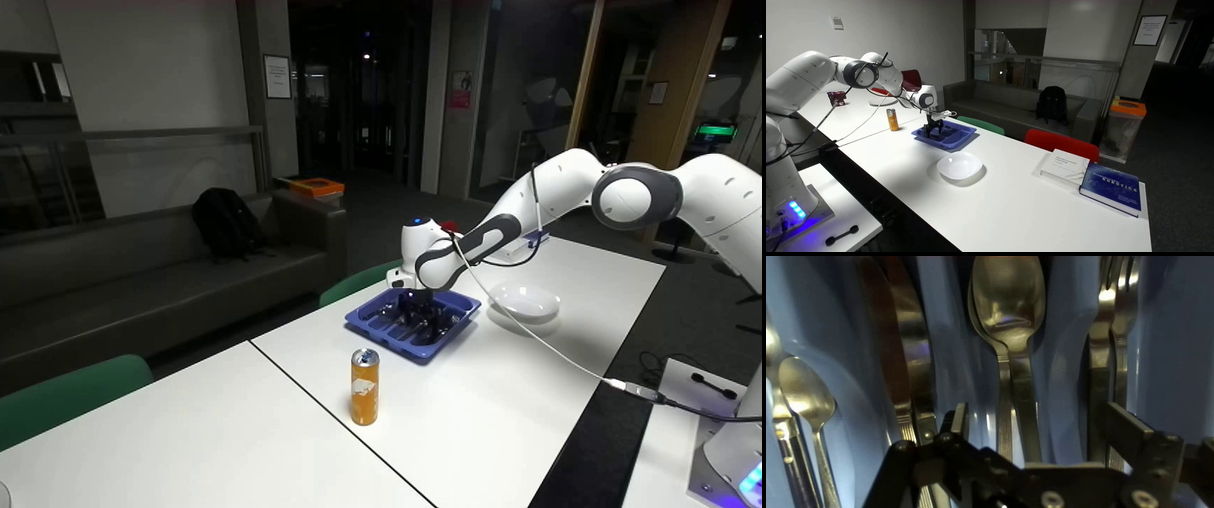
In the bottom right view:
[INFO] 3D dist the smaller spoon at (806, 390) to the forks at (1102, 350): 7 inches.
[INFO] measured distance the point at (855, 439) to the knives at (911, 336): 3 inches.
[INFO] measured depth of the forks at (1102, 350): 6 inches.
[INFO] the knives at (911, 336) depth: 5 inches.
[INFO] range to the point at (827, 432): 6 inches.
